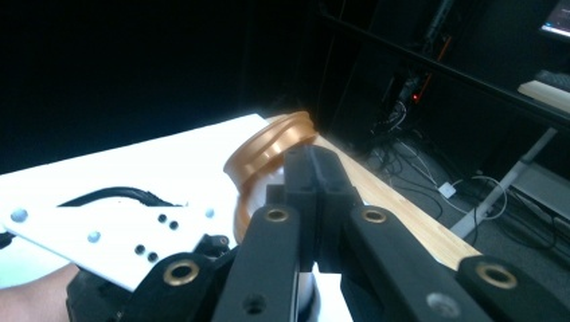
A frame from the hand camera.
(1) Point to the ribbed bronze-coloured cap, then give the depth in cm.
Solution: (269, 150), 11 cm
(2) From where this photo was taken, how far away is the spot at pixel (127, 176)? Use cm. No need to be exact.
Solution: 42 cm.
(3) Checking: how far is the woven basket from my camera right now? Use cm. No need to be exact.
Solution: Not in view.
